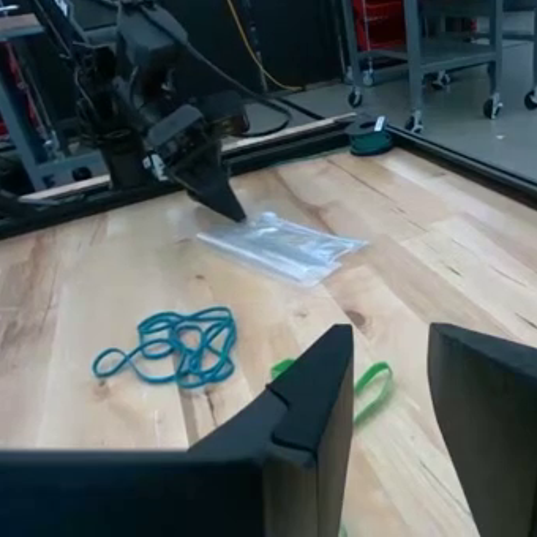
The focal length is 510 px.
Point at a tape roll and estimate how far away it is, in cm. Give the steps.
Location: (367, 133)
Edge pixels: (351, 140), (388, 131)
Apparent size = √((388 - 351)² + (140 - 131)²) = 38 px
Physical size ≈ 5.2 cm
Depth = focal length × physical size / apparent size = 510 × 5.2 / 38 = 69.8 cm
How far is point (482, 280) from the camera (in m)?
0.404
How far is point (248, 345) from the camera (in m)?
0.374
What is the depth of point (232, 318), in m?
0.407
